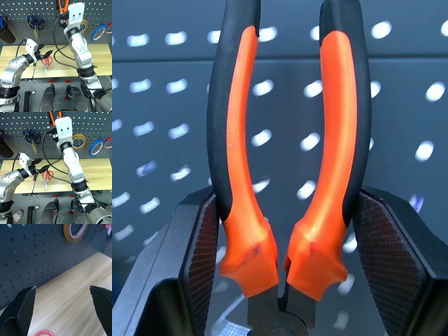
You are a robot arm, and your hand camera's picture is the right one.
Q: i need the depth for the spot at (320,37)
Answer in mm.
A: 88 millimeters
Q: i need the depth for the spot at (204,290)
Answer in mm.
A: 69 millimeters
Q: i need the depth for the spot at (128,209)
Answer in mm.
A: 174 millimeters
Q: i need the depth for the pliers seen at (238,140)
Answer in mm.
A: 80 millimeters
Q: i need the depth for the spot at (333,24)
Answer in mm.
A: 81 millimeters
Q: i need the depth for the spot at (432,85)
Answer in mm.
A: 133 millimeters
